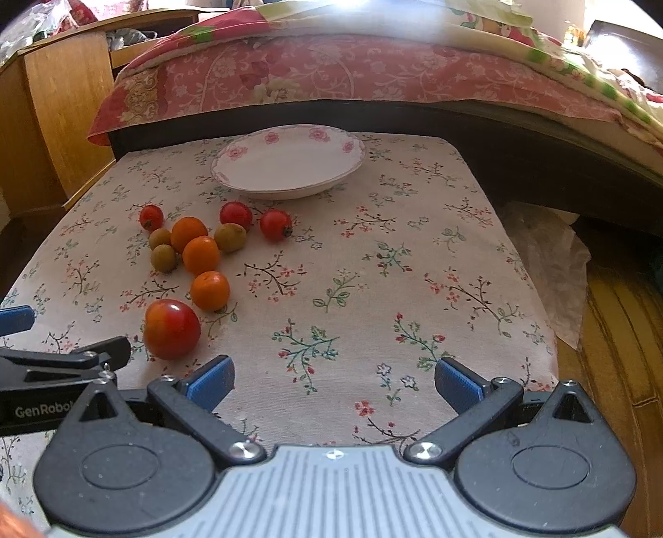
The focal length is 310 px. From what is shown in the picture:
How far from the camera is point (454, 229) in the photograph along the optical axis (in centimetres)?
28.8

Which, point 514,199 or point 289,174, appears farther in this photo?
point 514,199

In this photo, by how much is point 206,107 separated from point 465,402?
53.5 cm

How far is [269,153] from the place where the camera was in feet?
1.265

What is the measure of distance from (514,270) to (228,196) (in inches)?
12.56

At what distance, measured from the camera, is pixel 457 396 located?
0.349ft

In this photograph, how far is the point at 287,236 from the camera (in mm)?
282

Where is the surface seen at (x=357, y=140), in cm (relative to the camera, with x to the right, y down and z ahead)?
(3.0, -18.3, 35.2)

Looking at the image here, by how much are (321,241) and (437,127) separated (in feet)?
1.032

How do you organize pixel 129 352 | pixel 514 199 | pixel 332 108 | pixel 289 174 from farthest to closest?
pixel 514 199 → pixel 332 108 → pixel 289 174 → pixel 129 352

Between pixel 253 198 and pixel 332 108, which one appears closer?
pixel 253 198

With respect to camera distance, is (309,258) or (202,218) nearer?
(309,258)

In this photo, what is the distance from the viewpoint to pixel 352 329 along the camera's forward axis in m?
0.220

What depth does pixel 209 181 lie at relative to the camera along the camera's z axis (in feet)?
1.201

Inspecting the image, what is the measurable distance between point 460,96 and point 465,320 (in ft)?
1.232

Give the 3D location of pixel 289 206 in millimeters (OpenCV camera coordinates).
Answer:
(-47, -86, 318)

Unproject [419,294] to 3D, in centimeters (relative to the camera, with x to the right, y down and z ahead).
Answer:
(6.8, 0.6, 23.8)

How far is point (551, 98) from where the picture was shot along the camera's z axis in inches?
13.81

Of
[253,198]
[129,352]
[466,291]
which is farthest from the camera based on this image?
[253,198]

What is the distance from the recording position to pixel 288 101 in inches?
16.29

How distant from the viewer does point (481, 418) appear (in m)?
0.064

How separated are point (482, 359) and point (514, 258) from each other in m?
0.125

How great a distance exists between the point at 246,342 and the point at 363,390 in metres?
0.089
